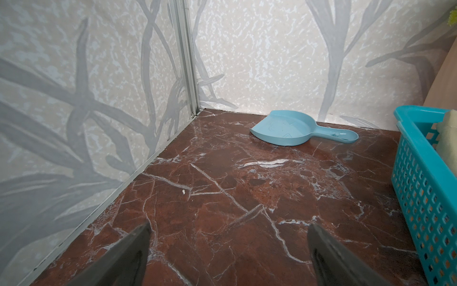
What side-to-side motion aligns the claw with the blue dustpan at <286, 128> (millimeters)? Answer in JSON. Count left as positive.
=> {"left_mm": -142}
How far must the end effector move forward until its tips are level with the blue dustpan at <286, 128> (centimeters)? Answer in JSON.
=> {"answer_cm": 29.4}
